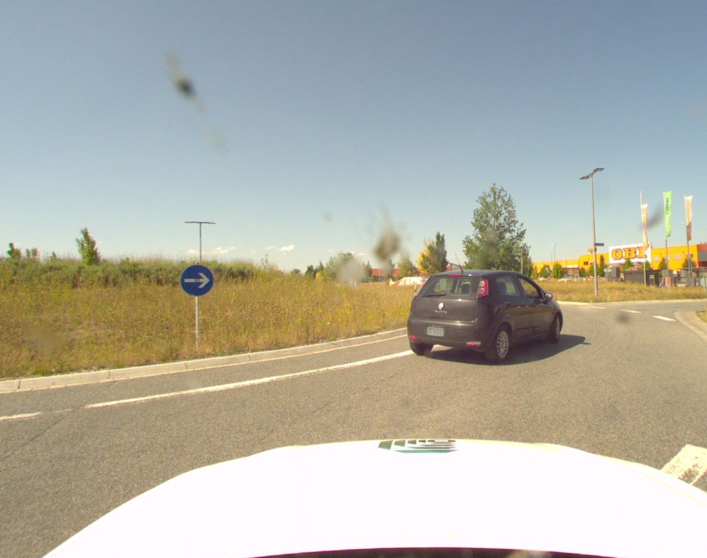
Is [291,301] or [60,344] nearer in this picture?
[60,344]

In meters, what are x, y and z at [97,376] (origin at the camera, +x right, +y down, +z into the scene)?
(-3.54, 1.34, 7.24)

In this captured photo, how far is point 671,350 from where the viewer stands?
7680 millimetres

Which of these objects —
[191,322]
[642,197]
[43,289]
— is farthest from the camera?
[642,197]

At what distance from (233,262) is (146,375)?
36.7ft

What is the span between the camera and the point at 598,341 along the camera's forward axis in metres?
8.98

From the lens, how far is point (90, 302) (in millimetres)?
11603

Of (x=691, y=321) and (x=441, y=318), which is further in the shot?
(x=691, y=321)

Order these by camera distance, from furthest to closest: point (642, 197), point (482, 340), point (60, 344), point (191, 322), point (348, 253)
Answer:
point (348, 253) > point (642, 197) > point (191, 322) > point (60, 344) > point (482, 340)

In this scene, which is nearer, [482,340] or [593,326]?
[482,340]

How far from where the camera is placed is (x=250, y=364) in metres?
7.83

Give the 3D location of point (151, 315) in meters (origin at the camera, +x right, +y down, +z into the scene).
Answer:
(-4.20, 0.75, 10.73)

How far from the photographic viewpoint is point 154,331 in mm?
10313

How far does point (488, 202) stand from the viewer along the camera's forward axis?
4755 centimetres

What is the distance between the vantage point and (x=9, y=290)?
12278mm

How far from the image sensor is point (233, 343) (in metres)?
9.25

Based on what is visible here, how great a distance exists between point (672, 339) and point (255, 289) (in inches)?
443

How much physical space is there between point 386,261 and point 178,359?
231 ft

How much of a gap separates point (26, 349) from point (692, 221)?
168 feet

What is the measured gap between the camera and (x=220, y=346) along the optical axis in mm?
9498

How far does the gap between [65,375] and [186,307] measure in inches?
190

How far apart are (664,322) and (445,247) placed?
44.2 metres

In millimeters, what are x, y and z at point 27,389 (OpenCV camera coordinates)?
(-4105, 1384, 6705)
